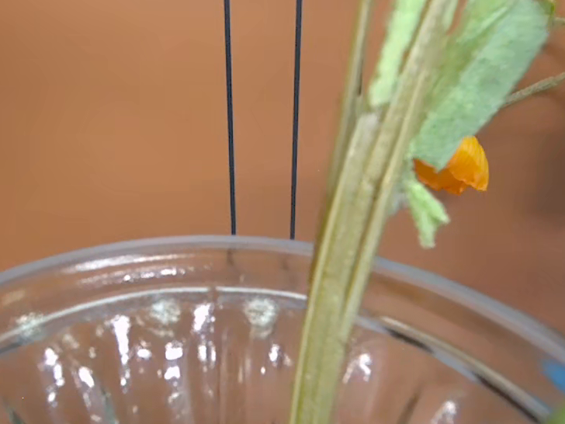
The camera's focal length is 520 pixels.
Is the point at [503, 178] farther from the camera than the point at [244, 71], or is it the other way around?

The point at [503, 178]

Give the depth of the point at [265, 86] relative to the camera.

297 millimetres

what depth is the point at [178, 205] at

314 millimetres

How far from the camera would you say the point at [51, 236] is?

306 millimetres

What's the camera depth reading for the point at [303, 19]?

288 millimetres

So how far away from us is the point at [274, 44] in this picture?

289 millimetres

How far is it from the point at [274, 44] over to the point at [244, 71]?

20 millimetres

